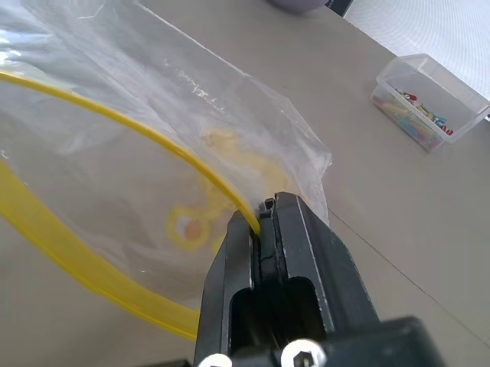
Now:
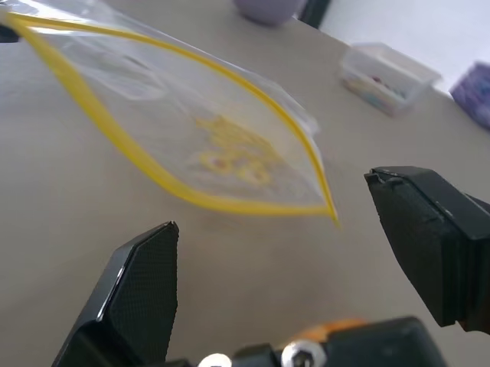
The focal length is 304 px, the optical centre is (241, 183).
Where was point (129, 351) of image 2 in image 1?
on the gripper
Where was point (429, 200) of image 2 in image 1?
on the gripper
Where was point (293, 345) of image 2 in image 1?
on the gripper
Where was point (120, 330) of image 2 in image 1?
on the gripper
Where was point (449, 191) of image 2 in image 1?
on the gripper
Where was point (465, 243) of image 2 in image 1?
on the gripper
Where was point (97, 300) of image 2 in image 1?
on the gripper
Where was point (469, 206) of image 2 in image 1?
on the gripper
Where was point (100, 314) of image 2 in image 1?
on the gripper
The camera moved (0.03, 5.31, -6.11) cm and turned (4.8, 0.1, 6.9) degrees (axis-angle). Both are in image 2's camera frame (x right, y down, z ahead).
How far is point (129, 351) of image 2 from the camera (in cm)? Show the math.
Match in image 1: it moves with the camera, so can't triangulate
Estimated depth ~ 6.6 cm
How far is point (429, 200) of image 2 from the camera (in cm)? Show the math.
Match in image 1: it moves with the camera, so can't triangulate
Estimated depth ~ 6.8 cm
